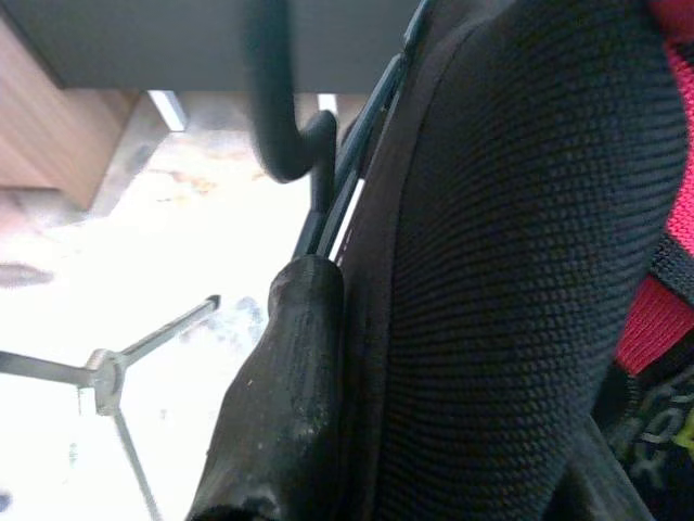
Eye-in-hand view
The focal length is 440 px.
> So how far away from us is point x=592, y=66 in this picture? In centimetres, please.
Around 5.8 centimetres.
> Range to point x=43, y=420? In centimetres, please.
Around 77.5 centimetres.
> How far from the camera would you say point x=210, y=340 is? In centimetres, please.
Around 82.9 centimetres.
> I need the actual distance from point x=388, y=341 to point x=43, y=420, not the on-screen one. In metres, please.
Around 0.938 metres.
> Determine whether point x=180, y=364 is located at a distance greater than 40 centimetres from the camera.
Yes.
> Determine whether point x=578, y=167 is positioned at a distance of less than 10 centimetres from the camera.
Yes.
